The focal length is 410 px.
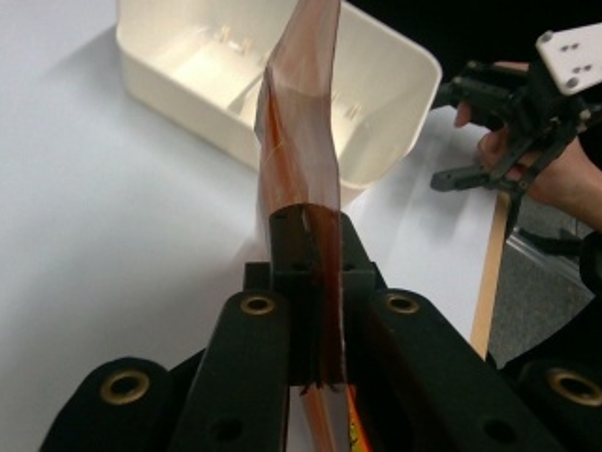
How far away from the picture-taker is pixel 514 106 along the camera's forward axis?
1.225ft

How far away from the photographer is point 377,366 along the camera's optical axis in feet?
0.233

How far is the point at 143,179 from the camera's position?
0.301m

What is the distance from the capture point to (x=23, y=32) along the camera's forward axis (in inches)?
12.91

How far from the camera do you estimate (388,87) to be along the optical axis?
1.253 feet

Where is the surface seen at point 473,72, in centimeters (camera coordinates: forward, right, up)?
(39.3, 15.9, 14.3)

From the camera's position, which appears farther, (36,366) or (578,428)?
(36,366)

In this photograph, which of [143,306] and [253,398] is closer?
[253,398]

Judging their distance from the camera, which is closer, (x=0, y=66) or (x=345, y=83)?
(x=0, y=66)

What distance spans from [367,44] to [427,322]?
0.343 meters

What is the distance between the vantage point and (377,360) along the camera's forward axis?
0.071m

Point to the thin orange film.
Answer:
[301, 142]

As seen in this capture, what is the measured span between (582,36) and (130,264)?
1.211ft

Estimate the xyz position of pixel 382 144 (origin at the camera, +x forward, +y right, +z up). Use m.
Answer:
(0.368, 0.071, 0.072)

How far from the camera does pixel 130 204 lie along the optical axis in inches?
11.30

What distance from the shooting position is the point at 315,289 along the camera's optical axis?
3.29 inches

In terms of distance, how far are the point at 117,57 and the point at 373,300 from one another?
366mm

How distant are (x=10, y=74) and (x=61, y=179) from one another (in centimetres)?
10.9
